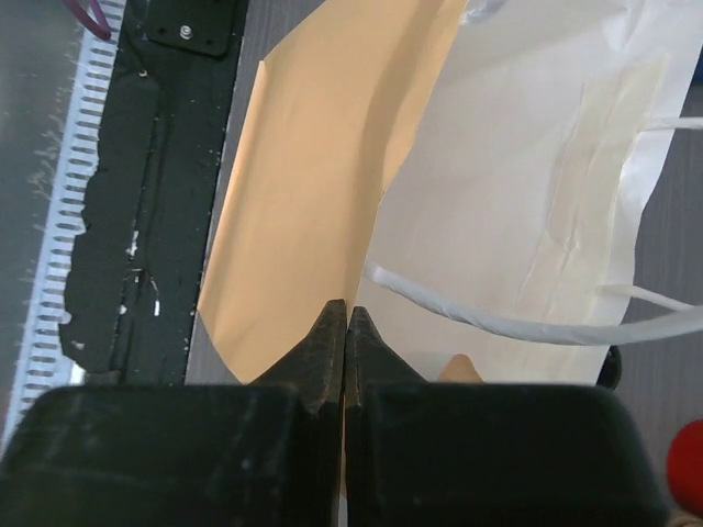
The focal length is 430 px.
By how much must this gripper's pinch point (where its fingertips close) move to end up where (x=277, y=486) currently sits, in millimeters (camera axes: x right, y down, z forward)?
(-3, 0, -115)

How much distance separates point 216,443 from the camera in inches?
1.23

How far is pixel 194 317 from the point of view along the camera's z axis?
1.232 feet

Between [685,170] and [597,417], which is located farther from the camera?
[685,170]

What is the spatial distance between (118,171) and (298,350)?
1.117 feet

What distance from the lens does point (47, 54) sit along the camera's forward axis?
359mm

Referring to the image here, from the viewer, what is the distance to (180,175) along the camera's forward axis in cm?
37.7

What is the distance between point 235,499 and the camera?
0.029m

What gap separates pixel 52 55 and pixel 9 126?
7.0 centimetres

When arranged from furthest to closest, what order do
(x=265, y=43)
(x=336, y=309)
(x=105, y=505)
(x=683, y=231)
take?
(x=683, y=231) > (x=265, y=43) > (x=336, y=309) > (x=105, y=505)

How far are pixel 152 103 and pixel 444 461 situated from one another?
0.417 meters

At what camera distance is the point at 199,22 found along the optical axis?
382 mm

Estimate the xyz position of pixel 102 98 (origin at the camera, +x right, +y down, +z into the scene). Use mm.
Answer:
(-215, -141, 366)

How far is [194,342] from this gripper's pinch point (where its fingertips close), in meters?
0.267

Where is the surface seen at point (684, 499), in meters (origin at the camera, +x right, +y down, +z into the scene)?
(0.354, 0.252, 0.456)

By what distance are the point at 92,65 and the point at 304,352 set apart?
15.45 inches

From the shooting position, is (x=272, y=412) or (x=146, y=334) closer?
(x=272, y=412)

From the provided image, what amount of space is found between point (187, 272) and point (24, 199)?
142 millimetres

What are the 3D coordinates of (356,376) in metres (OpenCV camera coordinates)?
(0.001, 0.022, 0.084)

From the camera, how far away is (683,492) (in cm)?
45.5

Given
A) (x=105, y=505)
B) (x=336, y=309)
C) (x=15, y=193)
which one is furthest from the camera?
(x=15, y=193)

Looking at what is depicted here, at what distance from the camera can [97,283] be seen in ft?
1.173

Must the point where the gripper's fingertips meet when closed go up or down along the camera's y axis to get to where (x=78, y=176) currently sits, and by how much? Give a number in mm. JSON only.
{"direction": "up", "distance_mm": 91}

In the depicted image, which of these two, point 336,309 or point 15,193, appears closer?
point 336,309

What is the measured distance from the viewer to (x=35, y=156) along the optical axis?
0.353 m

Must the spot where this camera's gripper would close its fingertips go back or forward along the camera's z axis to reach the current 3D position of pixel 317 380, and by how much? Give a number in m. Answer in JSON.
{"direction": "back", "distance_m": 0.069}
